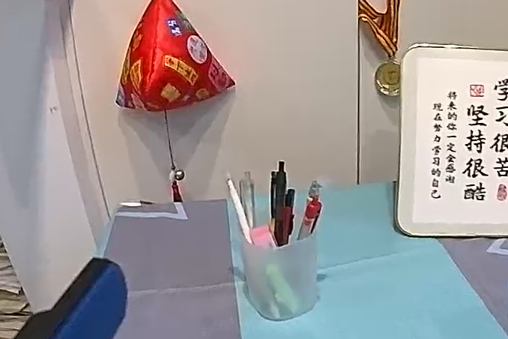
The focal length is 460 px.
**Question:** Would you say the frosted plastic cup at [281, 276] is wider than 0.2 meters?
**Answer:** no

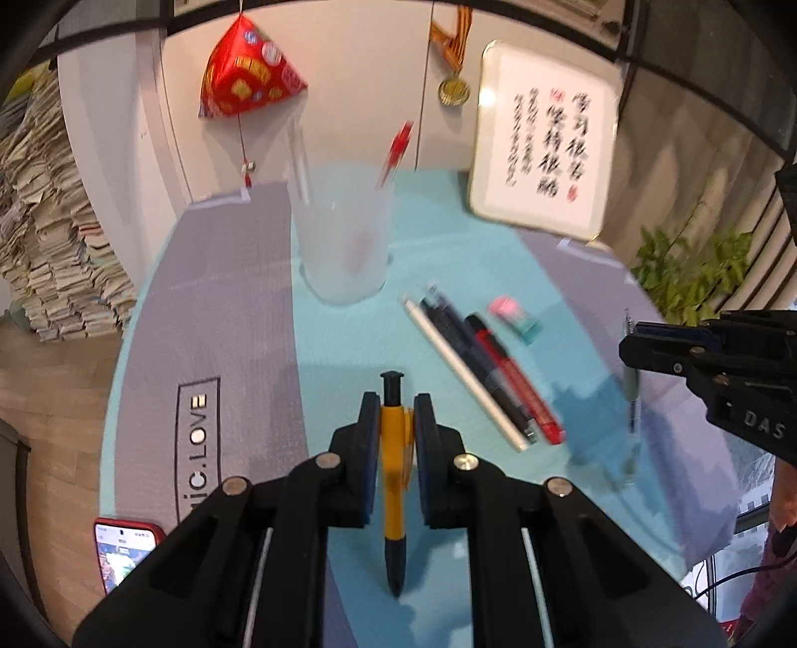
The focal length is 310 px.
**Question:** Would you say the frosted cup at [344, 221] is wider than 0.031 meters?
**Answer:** yes

